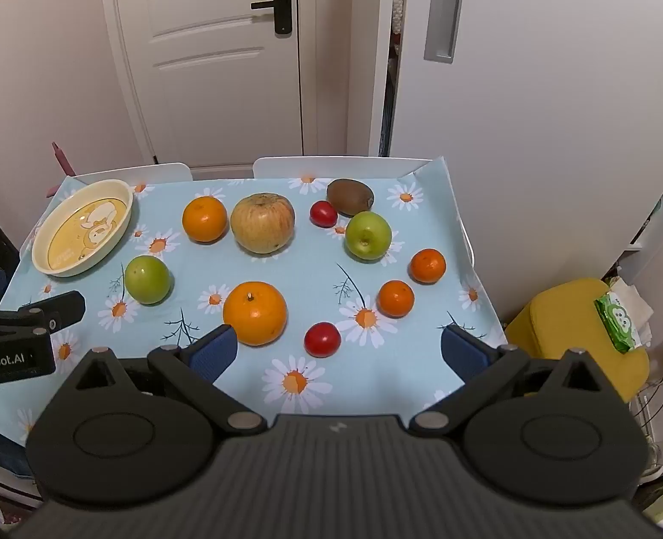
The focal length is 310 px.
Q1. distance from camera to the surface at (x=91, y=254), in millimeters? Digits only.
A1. 319

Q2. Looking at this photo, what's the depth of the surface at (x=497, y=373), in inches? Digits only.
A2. 2.8

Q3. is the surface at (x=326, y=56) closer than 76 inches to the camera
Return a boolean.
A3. True

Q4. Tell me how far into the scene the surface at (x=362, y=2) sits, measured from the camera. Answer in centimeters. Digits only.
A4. 49.6

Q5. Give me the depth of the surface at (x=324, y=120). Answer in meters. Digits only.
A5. 1.230

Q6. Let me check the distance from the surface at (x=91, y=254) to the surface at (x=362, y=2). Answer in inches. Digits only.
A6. 27.0

